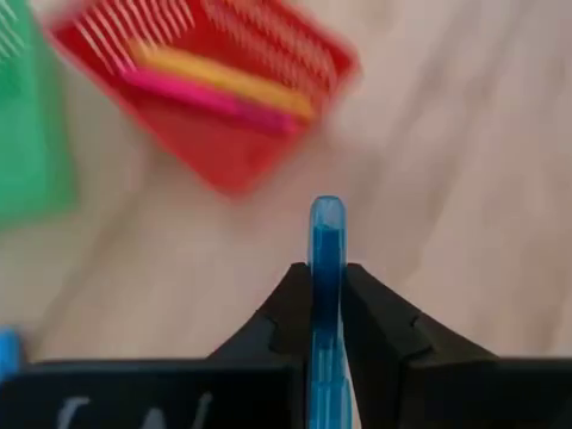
From the viewpoint of this photo, the pink marker at 209,100 is 26 cm away.
From the viewpoint of this photo, the yellow marker at 222,76 is 26 cm away.
From the viewpoint of this photo, the spot at 72,309 is 23 cm away.
From the viewpoint of this photo, the spot at 406,92 is 28 cm away.
From the viewpoint of this photo, the spot at 566,111 is 28 cm away.
From the viewpoint of this photo, the spot at 321,359 is 10 cm away.
The straight-line distance between the yellow marker at 222,76 and the pink marker at 209,100 is 2 cm.
